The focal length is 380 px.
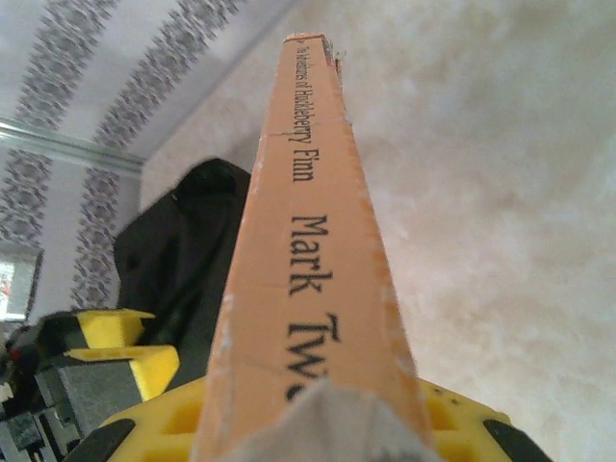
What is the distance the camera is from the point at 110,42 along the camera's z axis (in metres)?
0.57

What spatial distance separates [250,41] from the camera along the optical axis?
56.9 centimetres

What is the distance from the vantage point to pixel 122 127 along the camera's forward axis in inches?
30.11

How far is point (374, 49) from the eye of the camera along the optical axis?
1.218 feet

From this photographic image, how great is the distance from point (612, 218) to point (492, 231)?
0.220ft

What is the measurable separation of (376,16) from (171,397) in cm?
40.6

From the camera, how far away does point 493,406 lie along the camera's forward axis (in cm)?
24.4

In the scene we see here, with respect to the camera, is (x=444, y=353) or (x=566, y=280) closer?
(x=566, y=280)

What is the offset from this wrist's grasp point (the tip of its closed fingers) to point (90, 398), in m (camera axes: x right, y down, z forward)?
(-0.122, 0.056, 0.116)

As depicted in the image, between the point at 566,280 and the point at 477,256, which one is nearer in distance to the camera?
the point at 566,280

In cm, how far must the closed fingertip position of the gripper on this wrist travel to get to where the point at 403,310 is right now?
22.6

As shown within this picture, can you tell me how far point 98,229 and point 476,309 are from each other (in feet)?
2.58

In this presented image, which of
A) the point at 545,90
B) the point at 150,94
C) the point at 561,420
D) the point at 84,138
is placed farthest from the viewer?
the point at 84,138

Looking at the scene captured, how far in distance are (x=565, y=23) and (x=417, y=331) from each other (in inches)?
9.25

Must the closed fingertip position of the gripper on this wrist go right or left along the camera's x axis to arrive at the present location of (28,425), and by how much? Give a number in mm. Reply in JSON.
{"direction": "left", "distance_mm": 153}

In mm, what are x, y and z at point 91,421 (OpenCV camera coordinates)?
(-121, 104, 209)

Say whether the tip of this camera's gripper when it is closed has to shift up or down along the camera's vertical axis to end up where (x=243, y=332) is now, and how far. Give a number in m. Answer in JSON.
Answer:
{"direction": "up", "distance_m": 0.021}

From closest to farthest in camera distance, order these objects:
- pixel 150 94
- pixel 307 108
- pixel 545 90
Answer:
pixel 307 108, pixel 545 90, pixel 150 94

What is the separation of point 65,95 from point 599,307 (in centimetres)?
80.5

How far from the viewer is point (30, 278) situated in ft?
0.74

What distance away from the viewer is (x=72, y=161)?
80.1cm

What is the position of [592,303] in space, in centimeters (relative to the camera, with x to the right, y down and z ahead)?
(16.2, 3.9, 21.4)

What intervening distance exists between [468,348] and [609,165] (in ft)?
0.47

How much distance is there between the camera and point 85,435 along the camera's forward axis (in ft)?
0.69

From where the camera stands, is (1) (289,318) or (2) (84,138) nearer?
(1) (289,318)

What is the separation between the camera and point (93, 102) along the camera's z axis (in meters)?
0.69

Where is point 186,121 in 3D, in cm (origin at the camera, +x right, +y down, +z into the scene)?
(-22.8, -21.2, 70.5)
